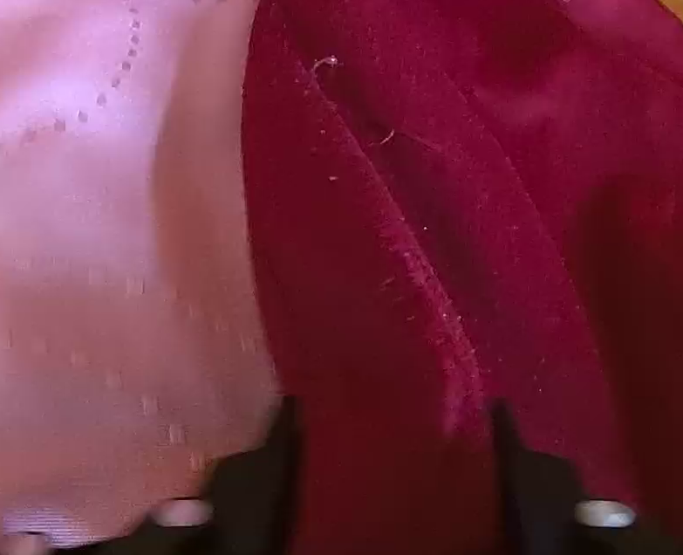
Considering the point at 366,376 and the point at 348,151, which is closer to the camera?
the point at 366,376

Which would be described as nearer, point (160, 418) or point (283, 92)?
point (160, 418)

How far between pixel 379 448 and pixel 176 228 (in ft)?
0.244

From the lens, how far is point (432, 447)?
10.5 cm

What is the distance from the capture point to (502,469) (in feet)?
0.304

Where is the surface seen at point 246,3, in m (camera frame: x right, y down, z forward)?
(-0.037, -0.101, 0.180)

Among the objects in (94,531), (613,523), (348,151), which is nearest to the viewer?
(613,523)

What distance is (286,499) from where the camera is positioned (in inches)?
3.34

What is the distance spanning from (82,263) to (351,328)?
0.218ft

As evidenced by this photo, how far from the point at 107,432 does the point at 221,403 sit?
0.028 m

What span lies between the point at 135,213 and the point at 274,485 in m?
0.081

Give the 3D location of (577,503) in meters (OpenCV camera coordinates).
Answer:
(0.039, 0.038, 0.078)

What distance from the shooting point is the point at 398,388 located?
113mm

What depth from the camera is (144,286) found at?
0.409 ft

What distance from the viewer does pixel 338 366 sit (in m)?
0.118

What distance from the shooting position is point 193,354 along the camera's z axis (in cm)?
12.4

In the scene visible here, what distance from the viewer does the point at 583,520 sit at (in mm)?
72

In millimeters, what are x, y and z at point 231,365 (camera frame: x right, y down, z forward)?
(-27, 21, 127)

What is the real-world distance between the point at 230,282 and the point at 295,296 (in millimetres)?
18

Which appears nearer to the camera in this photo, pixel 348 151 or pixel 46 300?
pixel 46 300

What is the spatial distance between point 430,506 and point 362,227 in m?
0.066

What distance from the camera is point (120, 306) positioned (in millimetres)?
120

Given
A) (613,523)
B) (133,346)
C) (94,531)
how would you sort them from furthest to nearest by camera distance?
(133,346) → (94,531) → (613,523)
